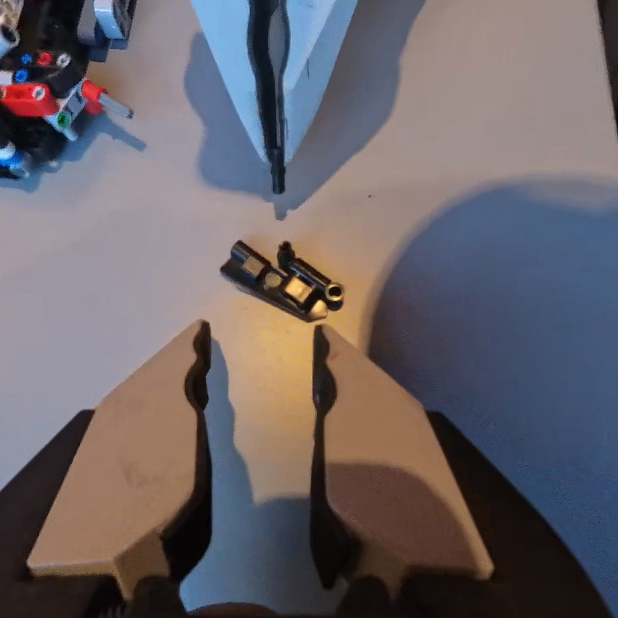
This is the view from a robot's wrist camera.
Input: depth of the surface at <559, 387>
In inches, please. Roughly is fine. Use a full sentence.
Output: The range from the camera to the surface at <559, 387> is 6in.
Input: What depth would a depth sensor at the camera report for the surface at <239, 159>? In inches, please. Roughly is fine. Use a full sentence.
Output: The distance between the lens and the surface at <239, 159> is 7in.
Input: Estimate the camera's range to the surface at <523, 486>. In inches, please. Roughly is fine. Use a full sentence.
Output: The distance between the lens and the surface at <523, 486> is 6in.
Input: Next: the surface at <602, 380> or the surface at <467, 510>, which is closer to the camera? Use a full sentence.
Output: In this photo, of the surface at <602, 380> and the surface at <467, 510>, the one closer to the camera is the surface at <467, 510>.
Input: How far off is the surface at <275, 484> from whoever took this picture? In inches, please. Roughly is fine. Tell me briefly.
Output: The depth of the surface at <275, 484> is 6in.
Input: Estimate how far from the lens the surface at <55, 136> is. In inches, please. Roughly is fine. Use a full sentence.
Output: From the viewpoint of this photo, the surface at <55, 136> is 7in away.
